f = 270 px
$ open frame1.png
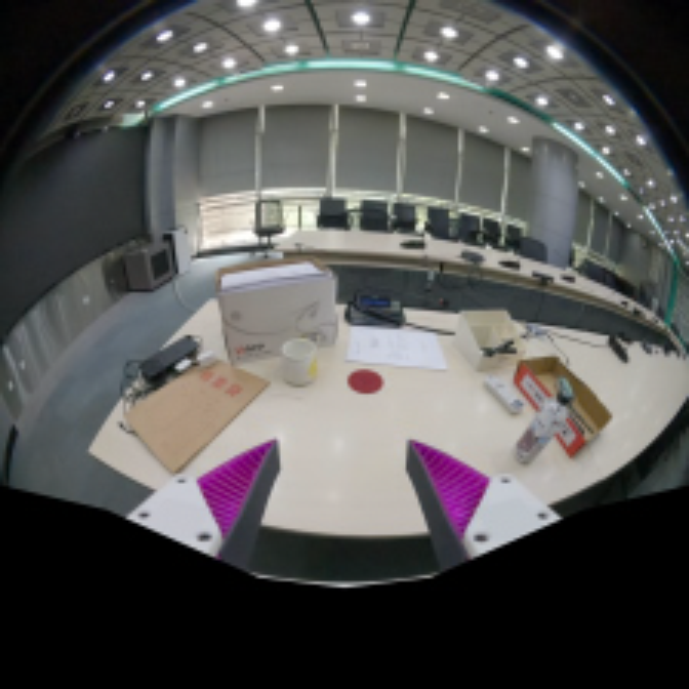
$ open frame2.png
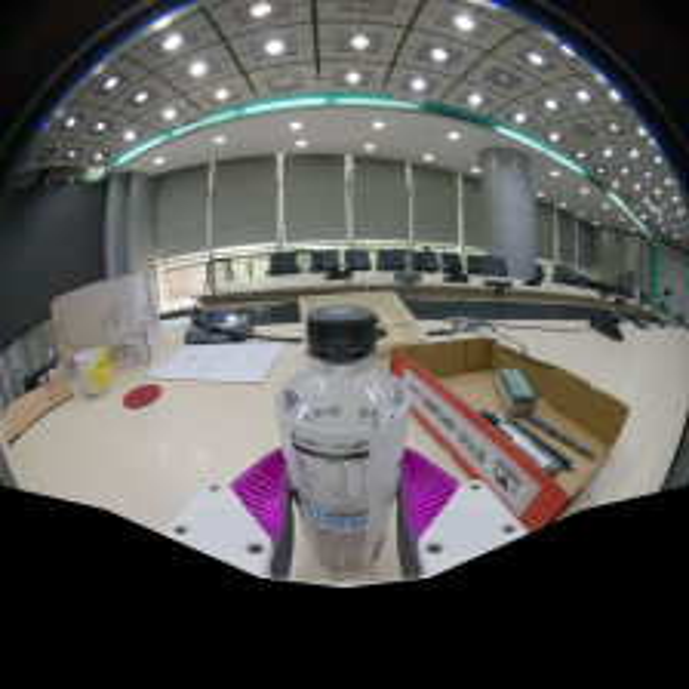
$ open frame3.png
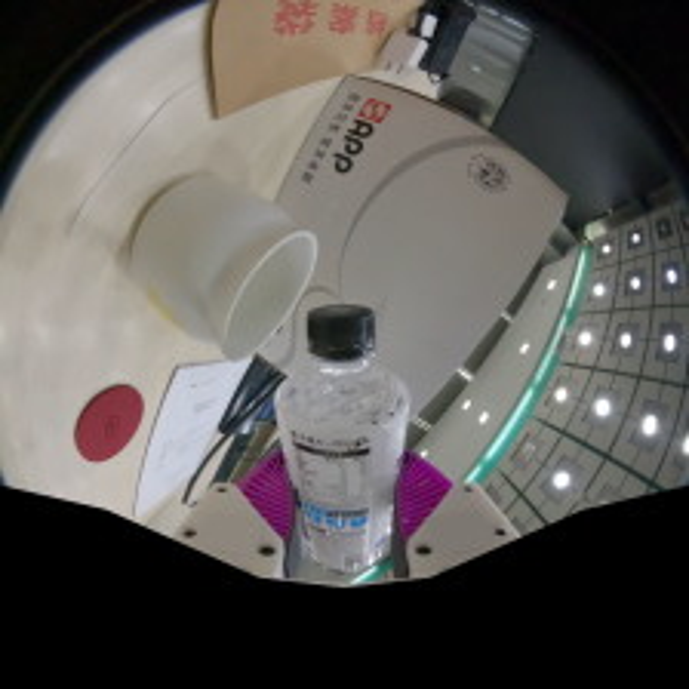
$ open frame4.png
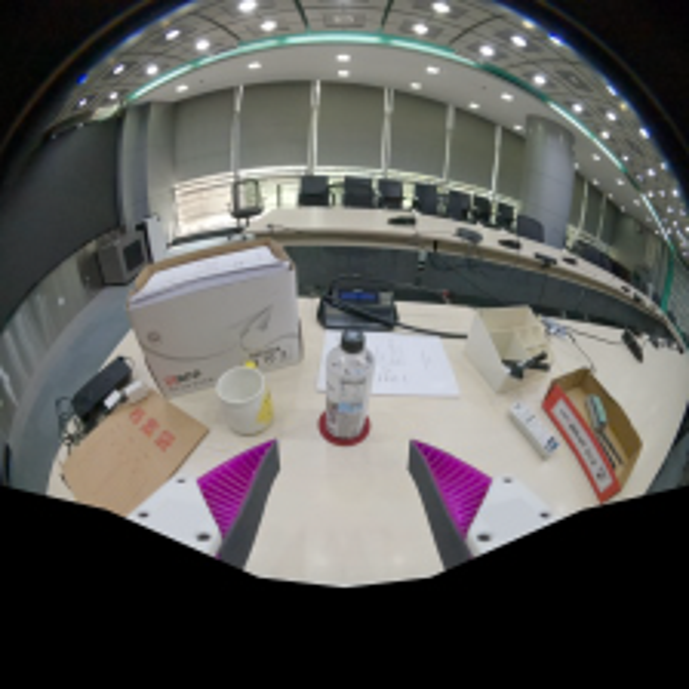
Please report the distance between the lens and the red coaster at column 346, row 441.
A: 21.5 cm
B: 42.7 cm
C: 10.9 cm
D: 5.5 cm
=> B: 42.7 cm
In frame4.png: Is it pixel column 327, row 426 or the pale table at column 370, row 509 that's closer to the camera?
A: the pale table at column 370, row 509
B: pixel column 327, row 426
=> A: the pale table at column 370, row 509
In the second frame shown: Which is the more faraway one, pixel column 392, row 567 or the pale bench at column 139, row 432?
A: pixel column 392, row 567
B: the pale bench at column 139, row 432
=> B: the pale bench at column 139, row 432
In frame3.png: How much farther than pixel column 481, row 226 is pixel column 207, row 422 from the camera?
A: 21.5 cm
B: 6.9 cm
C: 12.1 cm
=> A: 21.5 cm
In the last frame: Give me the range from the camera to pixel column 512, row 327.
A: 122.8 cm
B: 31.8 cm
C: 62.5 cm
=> C: 62.5 cm
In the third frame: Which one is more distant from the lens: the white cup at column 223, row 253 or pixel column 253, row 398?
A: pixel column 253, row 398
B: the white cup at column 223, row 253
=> A: pixel column 253, row 398
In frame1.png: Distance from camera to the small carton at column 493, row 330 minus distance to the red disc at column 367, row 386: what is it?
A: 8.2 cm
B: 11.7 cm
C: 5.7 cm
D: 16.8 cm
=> B: 11.7 cm
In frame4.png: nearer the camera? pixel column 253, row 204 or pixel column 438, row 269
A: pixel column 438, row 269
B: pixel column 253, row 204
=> A: pixel column 438, row 269
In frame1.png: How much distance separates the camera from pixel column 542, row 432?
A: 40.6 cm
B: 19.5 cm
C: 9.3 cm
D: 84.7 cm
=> A: 40.6 cm
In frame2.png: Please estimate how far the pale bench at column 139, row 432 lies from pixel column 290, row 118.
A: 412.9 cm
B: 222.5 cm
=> A: 412.9 cm
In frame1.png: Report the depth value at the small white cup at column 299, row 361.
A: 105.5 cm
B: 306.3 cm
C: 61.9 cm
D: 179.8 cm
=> C: 61.9 cm
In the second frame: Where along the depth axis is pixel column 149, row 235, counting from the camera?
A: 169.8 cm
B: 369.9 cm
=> B: 369.9 cm
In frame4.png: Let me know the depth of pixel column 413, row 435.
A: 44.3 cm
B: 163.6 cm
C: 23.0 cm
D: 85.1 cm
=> A: 44.3 cm
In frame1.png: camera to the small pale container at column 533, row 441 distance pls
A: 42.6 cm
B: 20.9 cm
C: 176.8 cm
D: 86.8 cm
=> A: 42.6 cm
